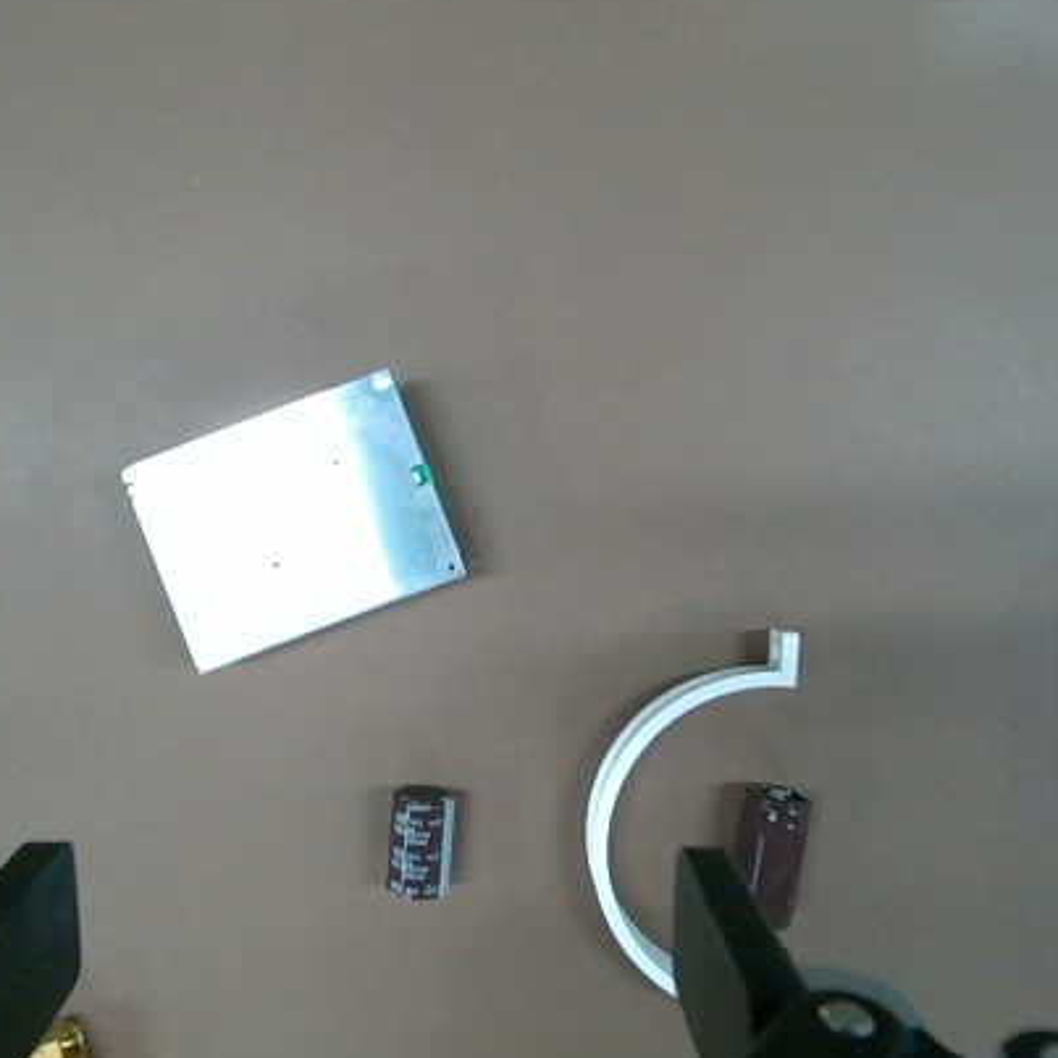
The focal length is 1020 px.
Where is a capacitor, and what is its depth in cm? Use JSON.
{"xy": [421, 809], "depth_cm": 47.1}
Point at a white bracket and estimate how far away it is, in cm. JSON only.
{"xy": [778, 676], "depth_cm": 46.2}
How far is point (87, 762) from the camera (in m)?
0.50
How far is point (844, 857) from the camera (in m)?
0.49
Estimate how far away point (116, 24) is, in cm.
49.0
